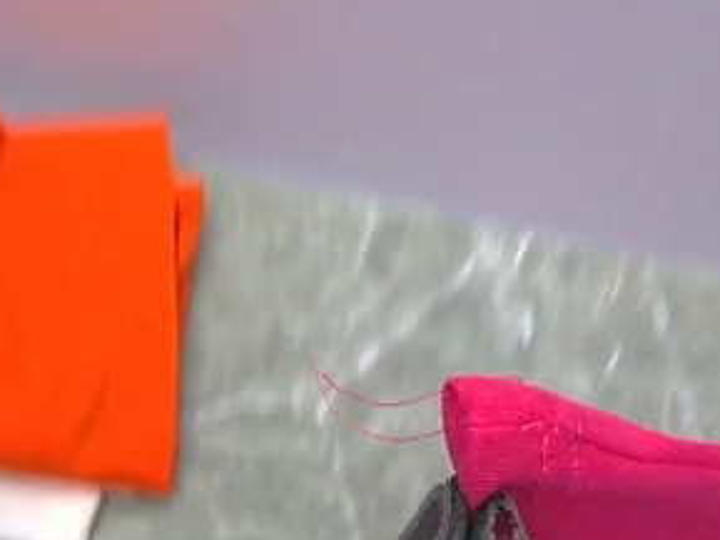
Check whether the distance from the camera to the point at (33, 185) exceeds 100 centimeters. no
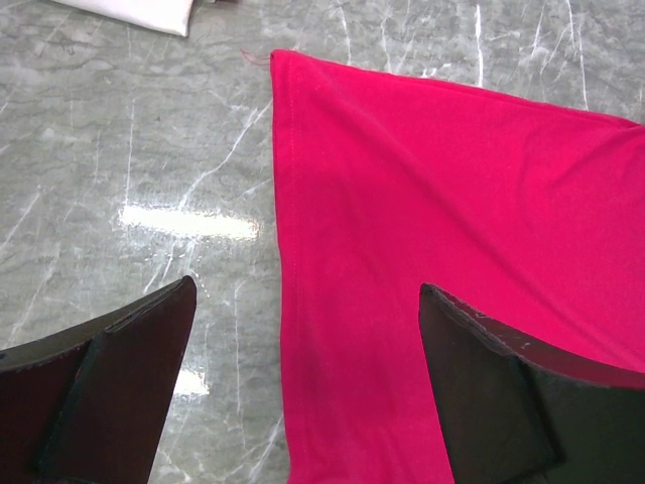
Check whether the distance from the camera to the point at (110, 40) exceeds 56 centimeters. no
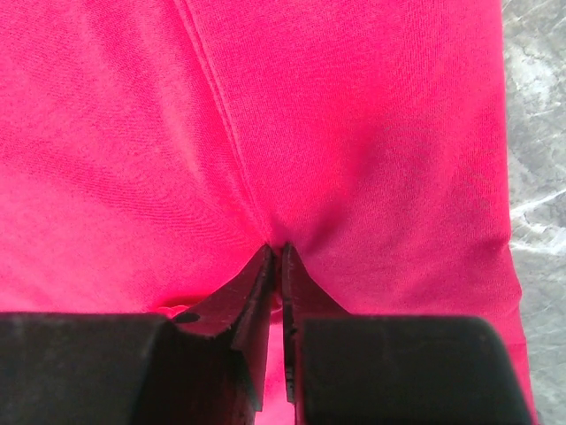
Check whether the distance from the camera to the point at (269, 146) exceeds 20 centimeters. no
